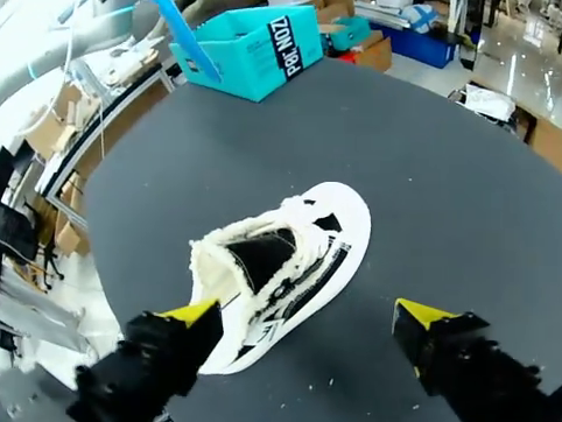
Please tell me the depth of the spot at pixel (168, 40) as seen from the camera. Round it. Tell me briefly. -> The spot at pixel (168, 40) is at a depth of 55 inches.
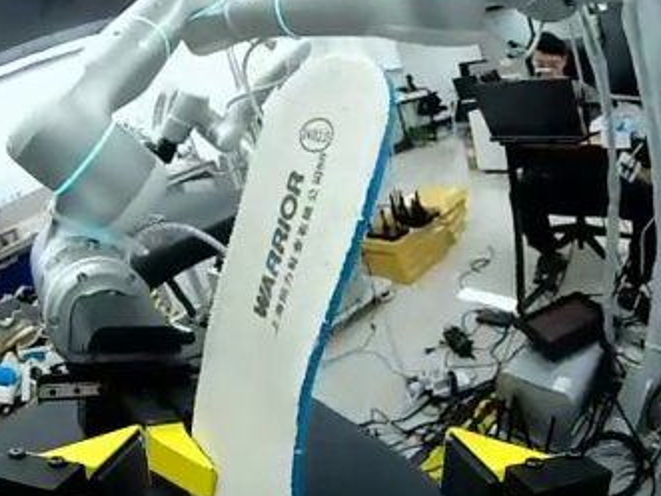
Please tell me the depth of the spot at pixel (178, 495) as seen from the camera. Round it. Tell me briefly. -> The spot at pixel (178, 495) is at a depth of 12 inches.
